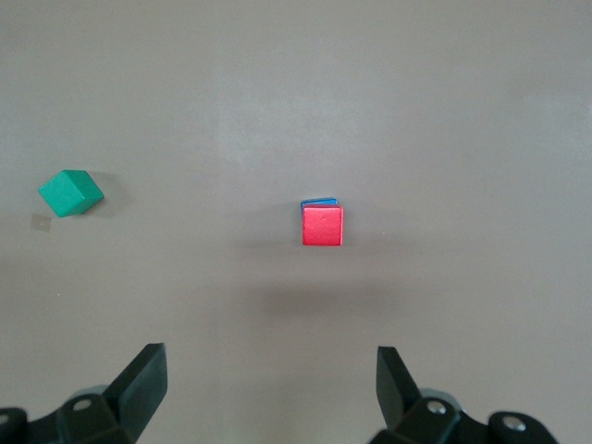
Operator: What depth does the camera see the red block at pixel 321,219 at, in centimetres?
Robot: about 44.5 cm
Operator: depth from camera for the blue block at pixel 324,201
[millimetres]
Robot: about 494 mm
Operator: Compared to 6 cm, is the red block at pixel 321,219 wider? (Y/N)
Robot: N
